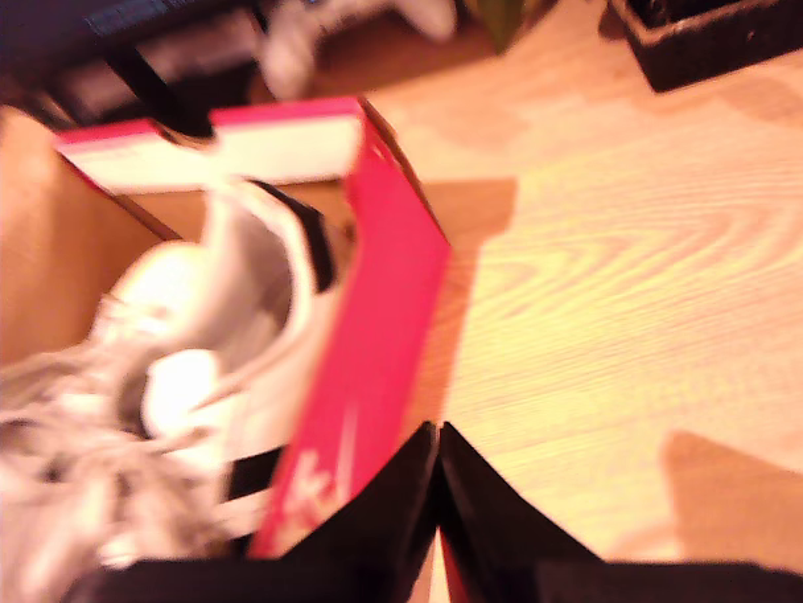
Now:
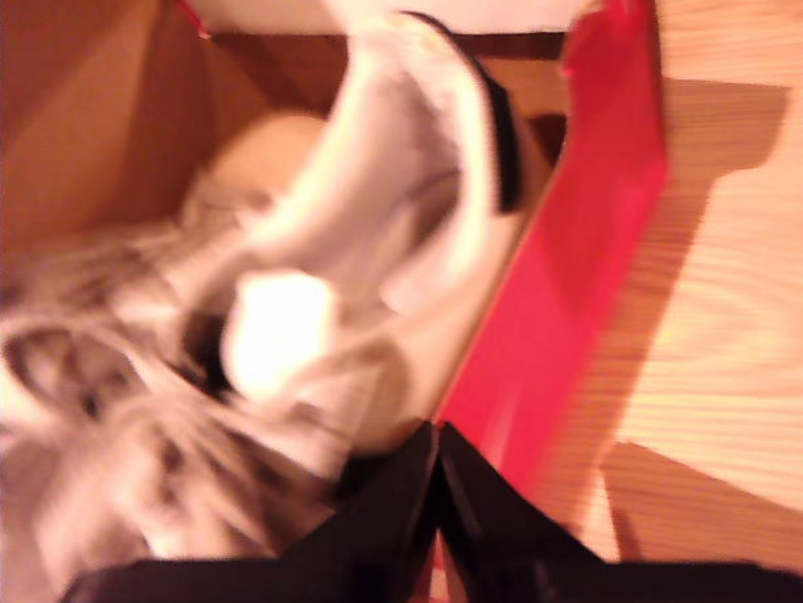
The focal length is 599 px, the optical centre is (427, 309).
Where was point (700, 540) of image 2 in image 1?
[421, 414]
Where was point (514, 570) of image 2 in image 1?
on the gripper
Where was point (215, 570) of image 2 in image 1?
on the gripper
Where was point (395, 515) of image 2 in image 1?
on the gripper
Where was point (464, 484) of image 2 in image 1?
on the gripper
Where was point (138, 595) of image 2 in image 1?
on the gripper
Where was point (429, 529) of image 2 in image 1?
on the gripper
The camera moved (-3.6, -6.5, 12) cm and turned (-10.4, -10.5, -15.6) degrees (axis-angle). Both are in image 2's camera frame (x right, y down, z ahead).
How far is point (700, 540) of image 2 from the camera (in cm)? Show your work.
In image 1: (421, 414)
Lens distortion: small
Without the rotation = (421, 414) rotated by (10.4, 10.5, 15.6) degrees = (517, 315)
Disparity in y = 315 - 540 = -225 px
Pixels from centre = 315 - 309 = 6 px
Depth = (focal length * move down - pixels from centre * move ahead) / disparity = (599 * (-6.5) - 6 * 12) / (-225) = (-3893.5 - 72) / (-225) = -3965.5 / (-225) = 17.6 cm
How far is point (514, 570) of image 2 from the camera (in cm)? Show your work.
In image 1: it moves with the camera, so can't triangulate
Estimated depth ~ 6.5 cm
